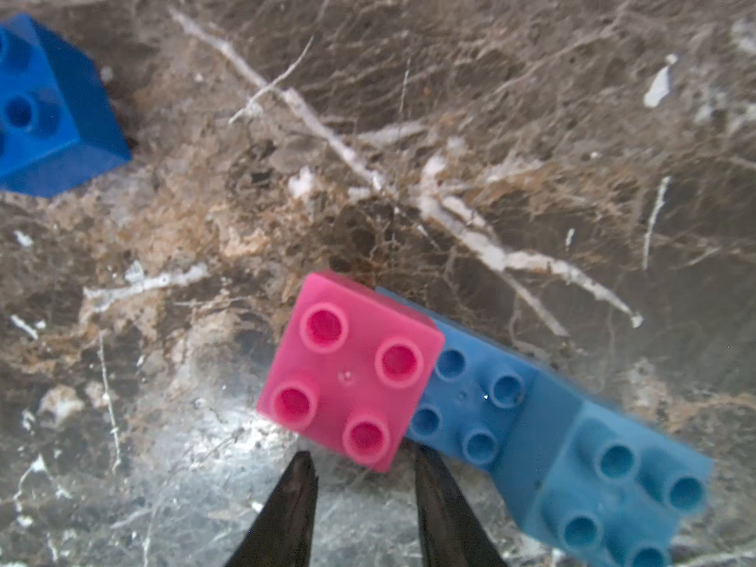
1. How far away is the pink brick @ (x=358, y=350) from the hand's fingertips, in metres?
0.046
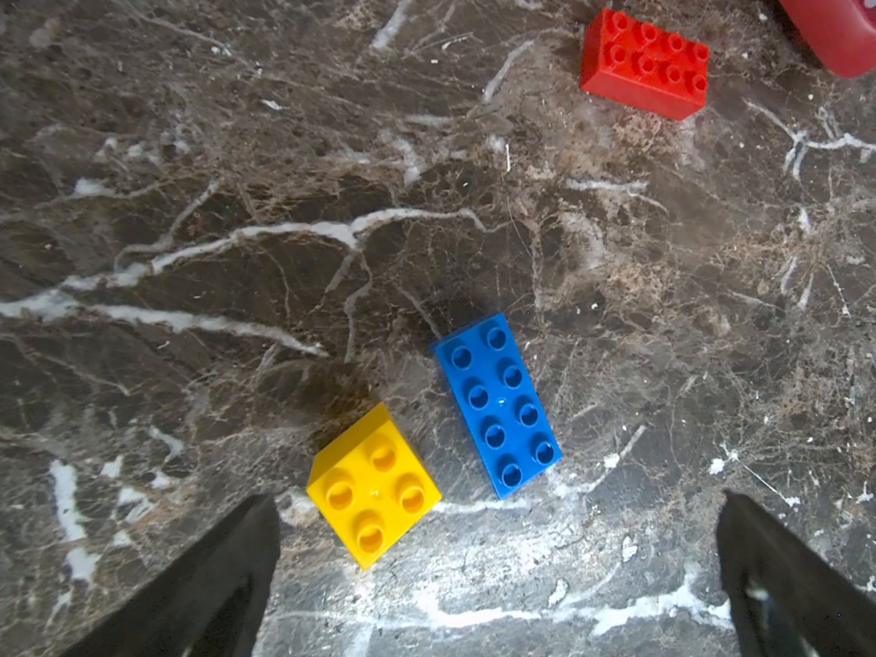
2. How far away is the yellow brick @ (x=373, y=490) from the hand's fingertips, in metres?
0.065
